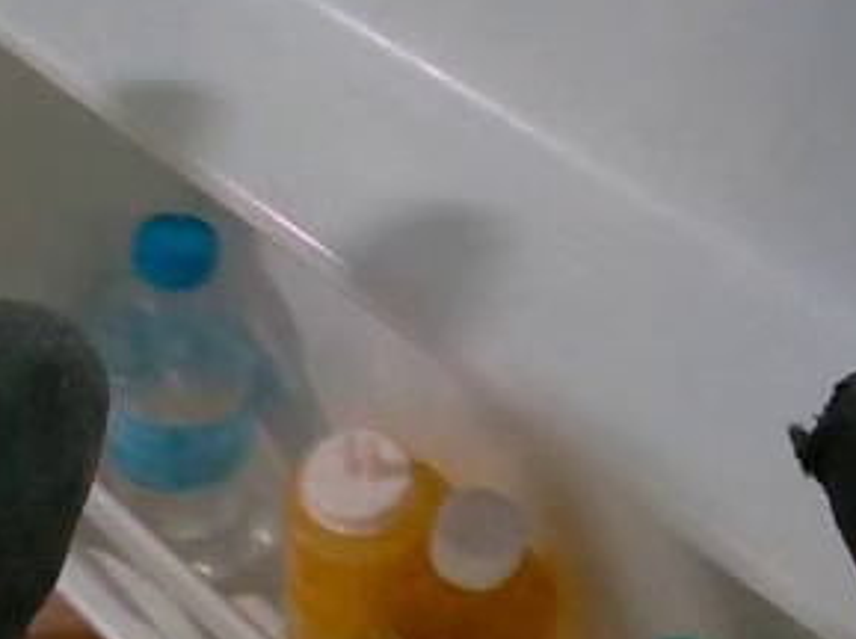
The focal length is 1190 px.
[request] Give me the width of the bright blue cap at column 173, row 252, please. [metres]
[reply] About 0.029 m across.
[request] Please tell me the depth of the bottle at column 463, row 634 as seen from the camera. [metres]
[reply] It's roughly 0.396 m from the lens.
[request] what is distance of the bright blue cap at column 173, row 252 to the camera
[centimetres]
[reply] 40.2 cm or so.
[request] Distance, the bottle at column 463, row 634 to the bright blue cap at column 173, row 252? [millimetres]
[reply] Roughly 162 mm in a straight line.
